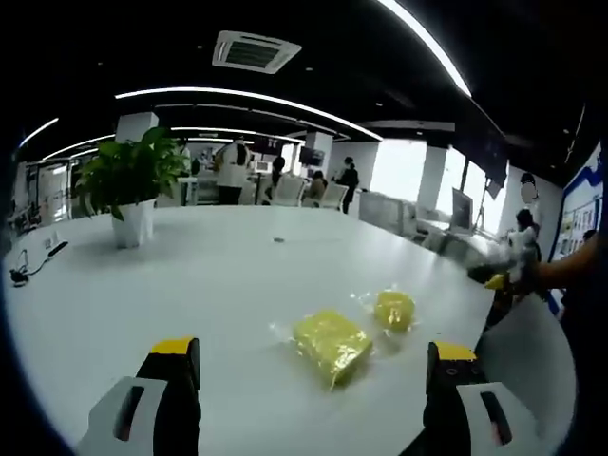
How far is the spot at (297, 258) from me, looking through this camera? Roughly 0.53 m
Camera-to-spot at (170, 102) range? Roughly 3.05 m
Please report the distance between the lens and the spot at (191, 188). Roughly 2.80 m
